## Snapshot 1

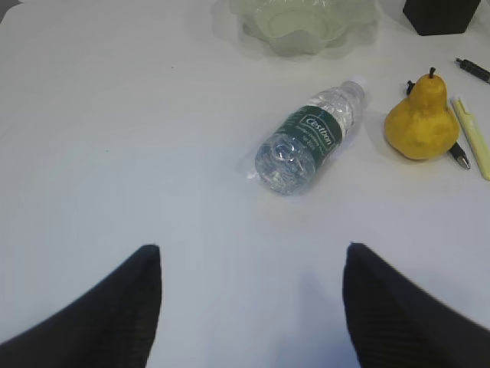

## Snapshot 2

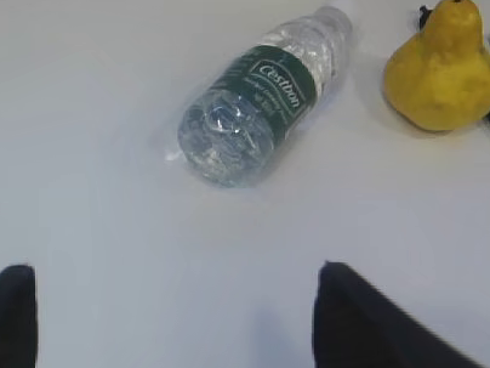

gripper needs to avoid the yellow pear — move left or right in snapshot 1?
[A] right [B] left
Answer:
B
